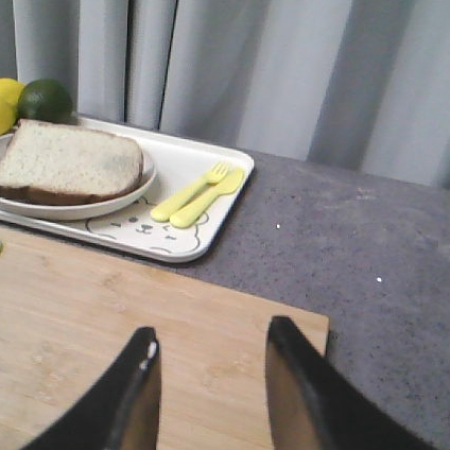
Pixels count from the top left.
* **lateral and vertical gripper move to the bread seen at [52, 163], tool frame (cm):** left by 16 and down by 6
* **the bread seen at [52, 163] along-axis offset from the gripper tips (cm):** 41
